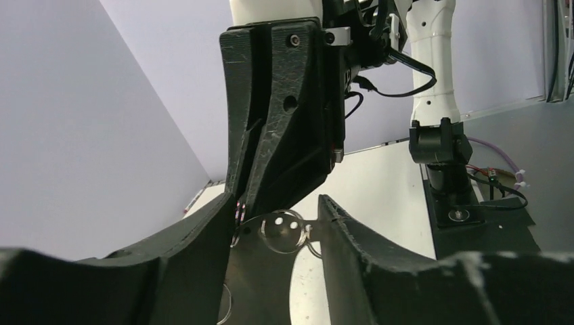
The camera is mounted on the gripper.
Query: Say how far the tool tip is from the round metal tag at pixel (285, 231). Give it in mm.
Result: 17 mm
